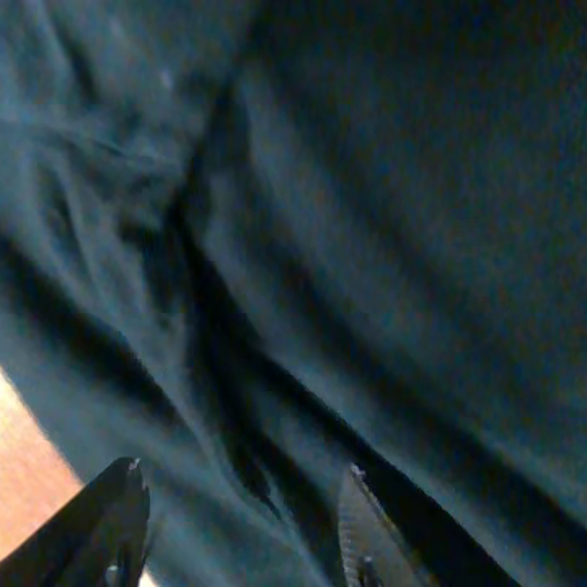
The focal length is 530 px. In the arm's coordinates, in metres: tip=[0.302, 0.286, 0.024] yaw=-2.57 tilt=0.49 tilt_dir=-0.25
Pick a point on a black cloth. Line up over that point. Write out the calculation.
Black cloth: at (335, 233)
Spot straight below the gripper: (287, 432)
Offset right in the image ≈ 0.011 m
Offset up in the image ≈ 0.047 m
Image right, in the arm's axes = (cos(yaw), sin(yaw)) = (cos(-2.57), sin(-2.57)) = (-0.841, -0.541)
Image up, in the arm's axes = (-sin(yaw), cos(yaw)) = (0.541, -0.841)
Move = offset right × image right + offset up × image up = 0.011 × (-0.841, -0.541) + 0.047 × (0.541, -0.841) = (0.016, -0.045) m
New position = tip + move = (0.302, 0.286) + (0.016, -0.045) = (0.318, 0.241) m
Length of the move = √(0.016² + (-0.045)²) = 0.048 m
Lined up already (within 0.02 m)? 0.048 ≥ 0.02, so no
